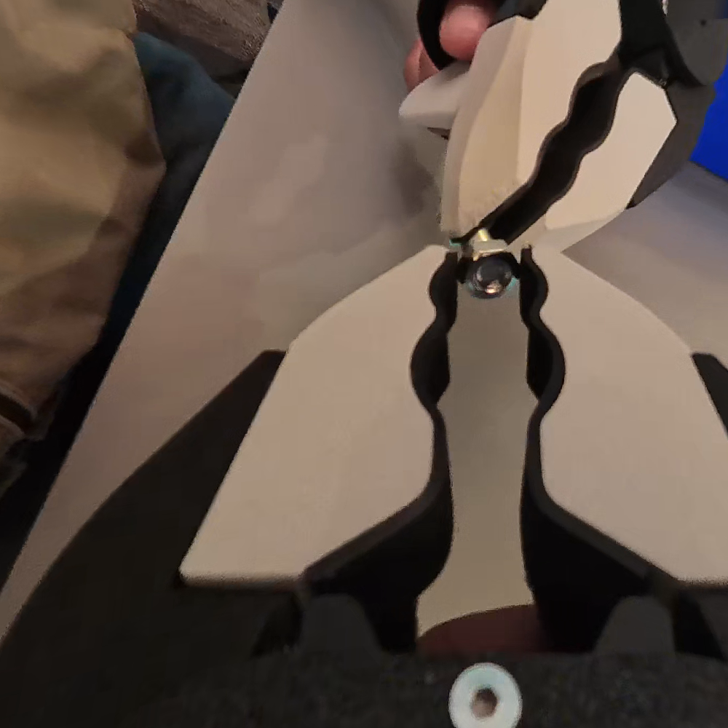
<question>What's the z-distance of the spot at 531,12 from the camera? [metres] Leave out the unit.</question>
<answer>0.129</answer>
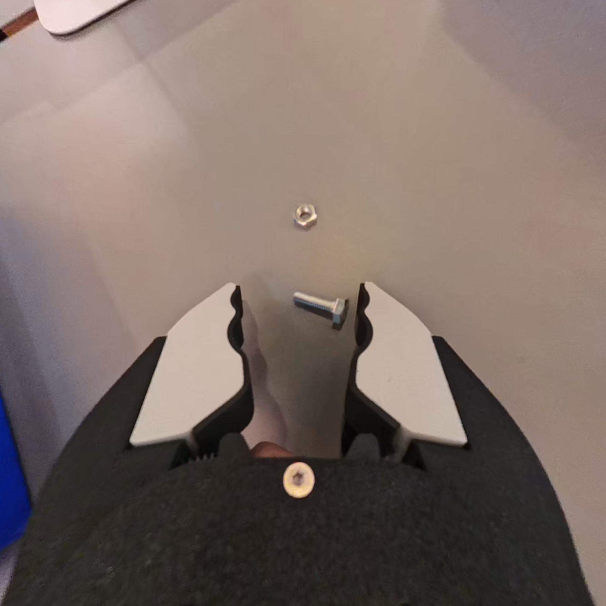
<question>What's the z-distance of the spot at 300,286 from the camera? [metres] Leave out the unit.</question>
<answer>0.150</answer>
